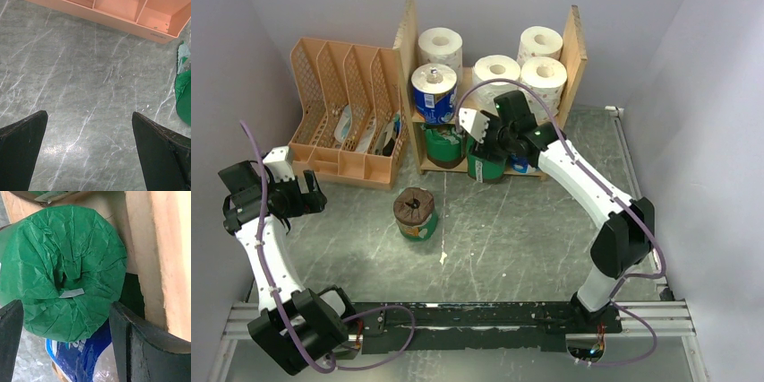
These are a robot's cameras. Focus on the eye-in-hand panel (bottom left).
How far off is the green paper towel @ (59, 275) from the hand's fingertips? Tell me briefly.
Distance is 1.2 in.
